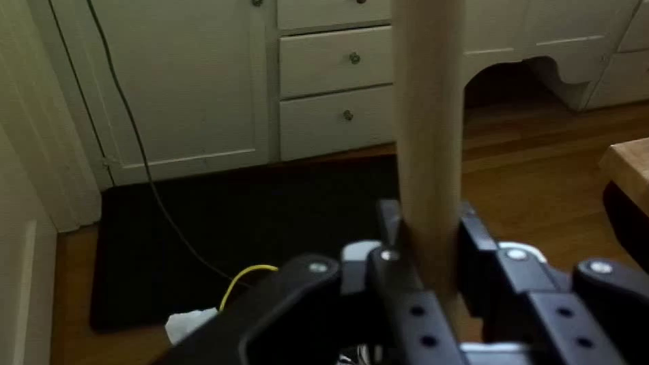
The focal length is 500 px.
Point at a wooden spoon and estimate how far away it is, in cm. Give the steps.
Position in the image: (428, 83)
Edge pixels: (396, 138), (461, 135)
Span in the image = √((461 − 396)² + (138 − 135)²) = 65 px
Real span ≈ 1.7 cm
Distance = focal length × real span / span in the image = 500 × 1.7 / 65 = 13.1 cm
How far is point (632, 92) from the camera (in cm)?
203.6
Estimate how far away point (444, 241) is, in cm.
14.9
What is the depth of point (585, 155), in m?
1.849
